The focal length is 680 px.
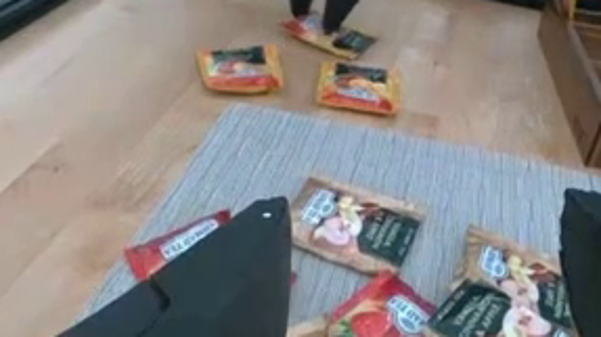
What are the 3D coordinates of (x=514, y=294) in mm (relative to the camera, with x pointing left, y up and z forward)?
(-108, -63, 340)

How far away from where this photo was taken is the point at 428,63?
57.9cm

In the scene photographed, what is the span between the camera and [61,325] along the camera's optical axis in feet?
1.08

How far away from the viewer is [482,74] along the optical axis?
0.57m

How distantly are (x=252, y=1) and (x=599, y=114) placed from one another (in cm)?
34.2

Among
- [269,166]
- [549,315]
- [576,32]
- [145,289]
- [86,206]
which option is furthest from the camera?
[576,32]

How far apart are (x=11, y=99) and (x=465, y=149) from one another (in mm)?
315

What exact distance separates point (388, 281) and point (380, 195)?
0.231ft

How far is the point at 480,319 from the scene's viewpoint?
1.071 feet

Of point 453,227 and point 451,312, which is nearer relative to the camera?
point 451,312

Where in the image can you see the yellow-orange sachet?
[325,40]

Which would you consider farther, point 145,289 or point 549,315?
point 549,315

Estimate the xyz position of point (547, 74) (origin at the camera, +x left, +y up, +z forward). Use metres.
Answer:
(-0.222, 0.084, 0.587)

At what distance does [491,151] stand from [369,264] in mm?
165

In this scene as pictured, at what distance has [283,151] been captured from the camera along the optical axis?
45.5cm

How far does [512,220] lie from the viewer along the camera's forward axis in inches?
16.44

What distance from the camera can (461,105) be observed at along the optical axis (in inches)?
20.76

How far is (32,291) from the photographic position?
344 millimetres
